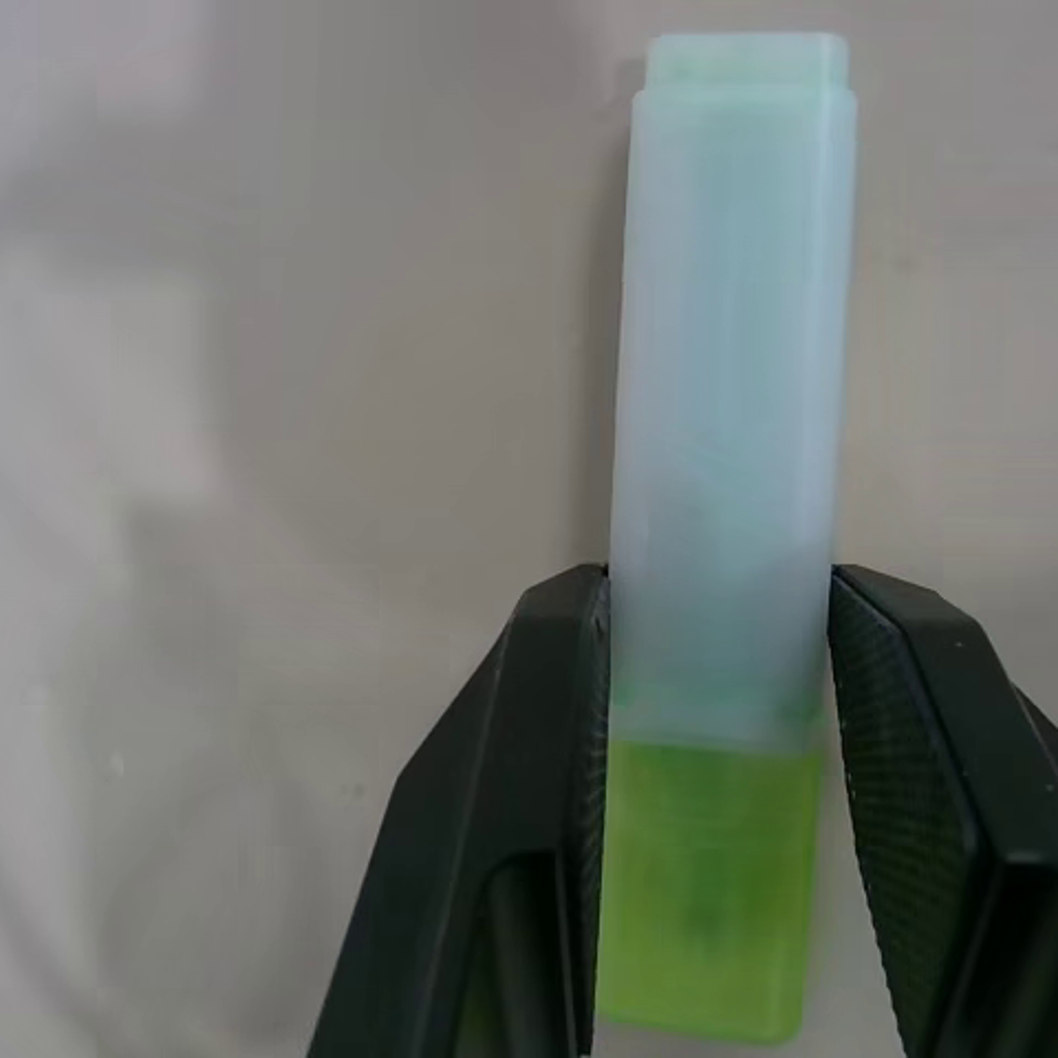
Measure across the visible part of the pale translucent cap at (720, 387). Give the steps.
Physical size ≈ 2.4 cm
Endpoints: (621, 383), (841, 394)
Size in the image = √((841 - 621)² + (394 - 383)²) = 220 px
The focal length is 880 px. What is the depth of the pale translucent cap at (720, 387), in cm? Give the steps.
Distance = focal length × physical size / size in the image = 880 × 2.4 / 220 = 9.6 cm
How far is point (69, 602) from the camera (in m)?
0.130
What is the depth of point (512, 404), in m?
0.101
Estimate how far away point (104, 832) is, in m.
0.135
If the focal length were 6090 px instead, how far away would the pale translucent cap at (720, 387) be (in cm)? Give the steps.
Distance = focal length × physical size / size in the image = 6090 × 2.4 / 220 = 66.4 cm
